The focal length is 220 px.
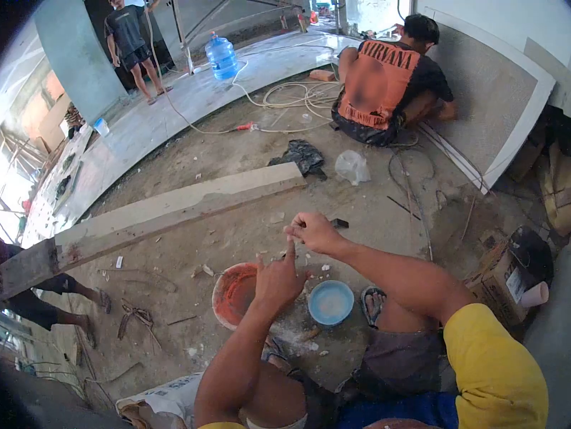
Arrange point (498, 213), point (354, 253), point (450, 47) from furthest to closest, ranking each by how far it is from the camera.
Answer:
point (498, 213), point (450, 47), point (354, 253)

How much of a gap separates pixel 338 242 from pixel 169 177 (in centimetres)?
134.7

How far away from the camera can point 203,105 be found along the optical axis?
1.678 m

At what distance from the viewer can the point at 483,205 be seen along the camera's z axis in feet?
2.671

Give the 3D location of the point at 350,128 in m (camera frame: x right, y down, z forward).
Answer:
(0.323, -0.437, 1.022)

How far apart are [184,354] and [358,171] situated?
3.901 feet

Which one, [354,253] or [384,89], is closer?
[354,253]

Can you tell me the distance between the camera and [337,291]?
76.7 centimetres

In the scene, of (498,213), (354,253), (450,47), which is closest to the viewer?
(354,253)

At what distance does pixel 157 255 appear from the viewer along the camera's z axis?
1.071 m

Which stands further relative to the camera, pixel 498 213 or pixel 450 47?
pixel 498 213

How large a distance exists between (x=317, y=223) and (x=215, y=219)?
0.809 meters

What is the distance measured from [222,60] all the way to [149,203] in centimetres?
179.6

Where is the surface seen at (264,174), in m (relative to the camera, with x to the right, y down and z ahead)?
(-0.091, -0.175, 0.943)

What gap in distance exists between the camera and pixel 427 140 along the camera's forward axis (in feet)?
3.560

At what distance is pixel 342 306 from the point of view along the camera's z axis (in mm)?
752

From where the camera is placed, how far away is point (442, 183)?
92.6 cm

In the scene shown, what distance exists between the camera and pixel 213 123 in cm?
151.7

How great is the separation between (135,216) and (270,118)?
3.638ft

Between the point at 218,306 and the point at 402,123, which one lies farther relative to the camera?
the point at 402,123

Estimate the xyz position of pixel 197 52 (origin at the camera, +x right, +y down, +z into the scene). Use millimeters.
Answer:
(-1521, -2643, 2666)

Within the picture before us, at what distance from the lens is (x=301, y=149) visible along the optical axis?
119.5 centimetres

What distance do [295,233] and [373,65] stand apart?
0.793 metres
